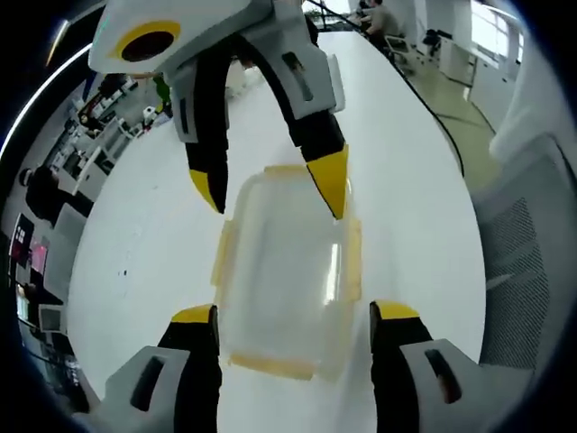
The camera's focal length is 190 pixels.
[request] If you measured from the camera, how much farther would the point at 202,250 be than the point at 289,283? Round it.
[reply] ~0.05 m
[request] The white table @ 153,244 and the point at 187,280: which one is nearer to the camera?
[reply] the point at 187,280
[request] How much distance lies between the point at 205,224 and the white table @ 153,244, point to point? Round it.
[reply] ~0.13 m
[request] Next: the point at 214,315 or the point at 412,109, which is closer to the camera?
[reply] the point at 214,315
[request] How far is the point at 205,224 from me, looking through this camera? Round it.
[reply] ~0.27 m
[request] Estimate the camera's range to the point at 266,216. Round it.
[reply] ~0.25 m
